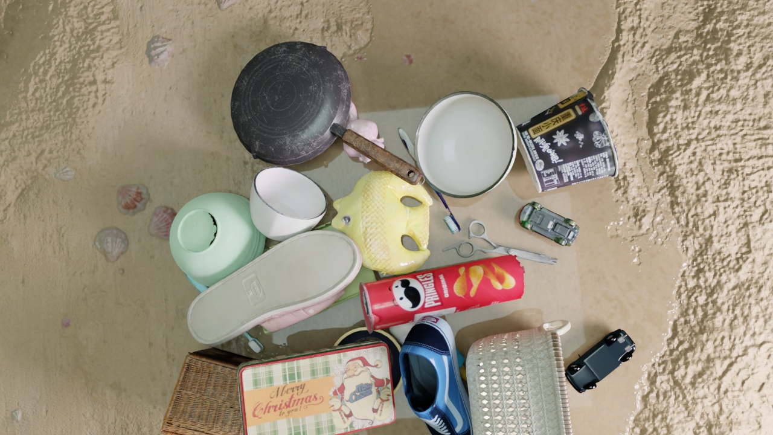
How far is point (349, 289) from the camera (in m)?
0.831
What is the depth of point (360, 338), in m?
0.798
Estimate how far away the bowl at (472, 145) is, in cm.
82.1
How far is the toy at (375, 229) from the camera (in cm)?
82.9
